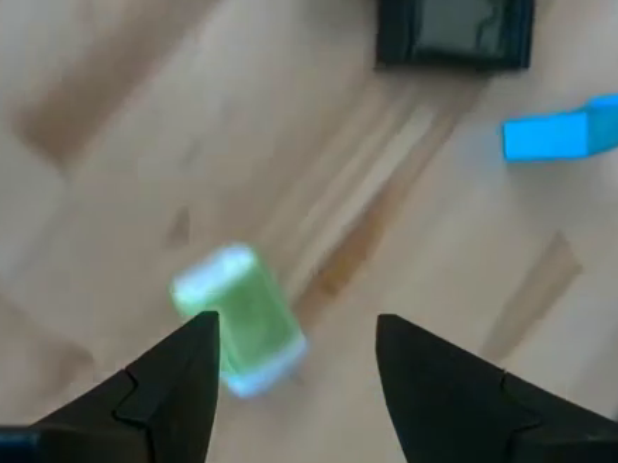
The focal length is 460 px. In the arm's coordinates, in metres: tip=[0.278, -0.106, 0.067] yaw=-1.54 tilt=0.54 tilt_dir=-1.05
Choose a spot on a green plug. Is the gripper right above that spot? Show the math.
Green plug: at (240, 317)
Spot straight below the gripper: (241, 311)
Offset right in the picture ≈ -0.001 m
Offset up in the picture ≈ -0.002 m
Picture right, in the arm's axes = (cos(yaw), sin(yaw)) = (cos(-1.54), sin(-1.54)) = (0.031, -1.000)
Picture up, in the arm's axes = (-sin(yaw), cos(yaw)) = (1.000, 0.031)
Move = offset right × picture right + offset up × picture up = -0.001 × (0.031, -1.000) + (-0.002) × (1.000, 0.031) = (-0.002, 0.001) m
Goal = tip + move = (0.278, -0.106) + (-0.002, 0.001) = (0.276, -0.105) m
Distance to move = √((-0.002)² + 0.001²) = 0.002 m
Lined up (within 0.02 m)? 0.002 < 0.02, so yes
